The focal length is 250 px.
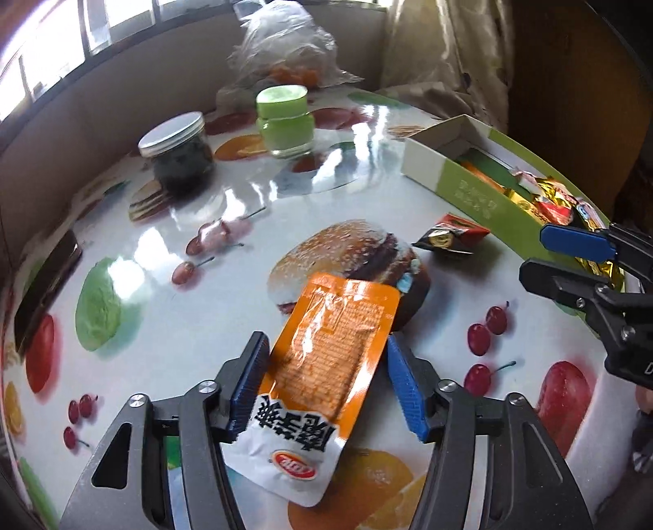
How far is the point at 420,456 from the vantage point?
92 mm

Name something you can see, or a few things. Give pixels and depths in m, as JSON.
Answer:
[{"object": "orange packet", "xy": [327, 367], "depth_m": 0.110}]

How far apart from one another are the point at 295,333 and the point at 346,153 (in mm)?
186

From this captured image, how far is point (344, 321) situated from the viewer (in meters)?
0.122

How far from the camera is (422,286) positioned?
5.70 inches

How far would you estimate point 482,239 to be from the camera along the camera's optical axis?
16.4cm

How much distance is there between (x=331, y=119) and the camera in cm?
28.3

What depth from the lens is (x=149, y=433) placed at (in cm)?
5.1

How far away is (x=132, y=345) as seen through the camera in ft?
0.408

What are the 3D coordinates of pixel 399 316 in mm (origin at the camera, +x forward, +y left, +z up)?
(135, -42, -24)

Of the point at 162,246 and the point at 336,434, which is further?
the point at 162,246

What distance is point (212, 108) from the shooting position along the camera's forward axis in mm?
369

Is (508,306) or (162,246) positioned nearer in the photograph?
(508,306)

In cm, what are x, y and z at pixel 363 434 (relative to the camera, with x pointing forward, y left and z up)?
(10.1, -1.8, -7.7)

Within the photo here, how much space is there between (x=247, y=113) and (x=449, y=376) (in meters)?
0.413

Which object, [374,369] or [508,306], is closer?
[374,369]

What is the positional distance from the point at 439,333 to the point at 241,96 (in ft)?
1.367

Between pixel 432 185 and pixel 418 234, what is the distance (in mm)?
56
